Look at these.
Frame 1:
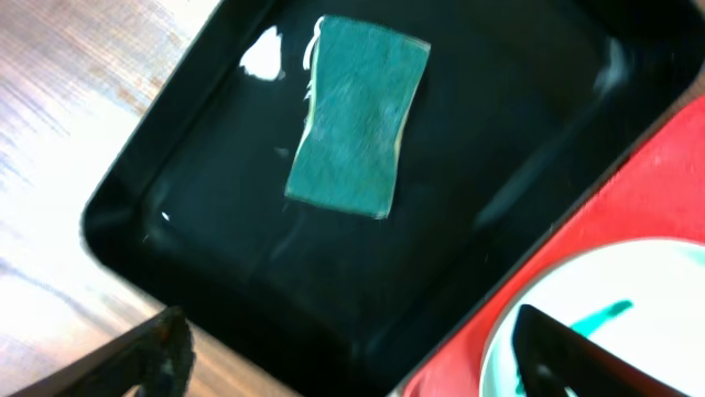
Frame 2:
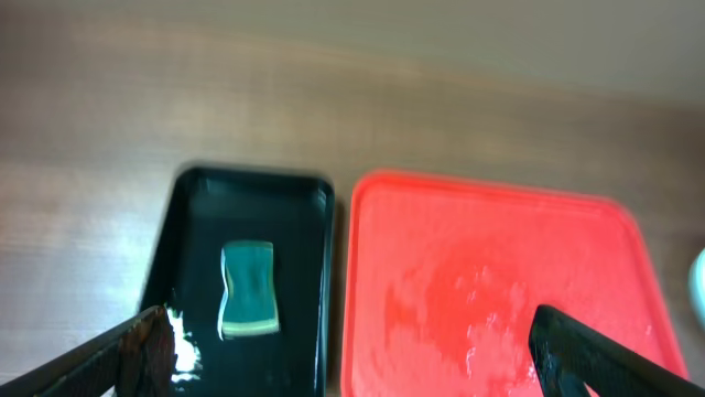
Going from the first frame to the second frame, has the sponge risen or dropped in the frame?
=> dropped
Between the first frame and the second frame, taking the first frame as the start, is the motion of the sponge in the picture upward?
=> no
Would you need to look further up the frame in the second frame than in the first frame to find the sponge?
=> no
